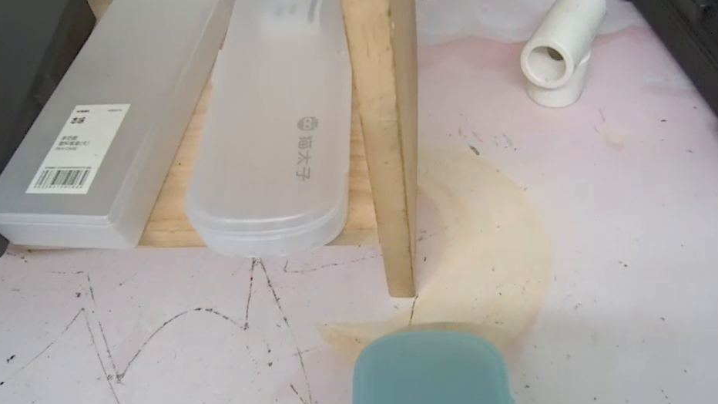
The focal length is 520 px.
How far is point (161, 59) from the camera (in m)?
0.291
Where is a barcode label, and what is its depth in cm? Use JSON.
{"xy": [76, 155], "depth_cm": 25.3}
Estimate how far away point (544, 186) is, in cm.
32.4
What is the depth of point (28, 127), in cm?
28.2
